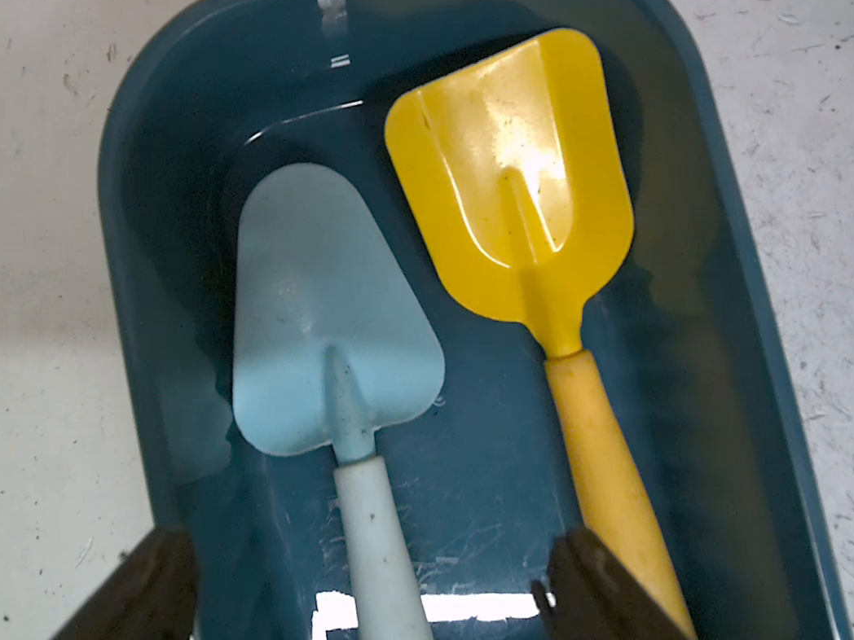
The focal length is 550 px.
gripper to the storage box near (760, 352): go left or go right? right
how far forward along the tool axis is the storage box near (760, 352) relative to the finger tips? about 6.3 centimeters
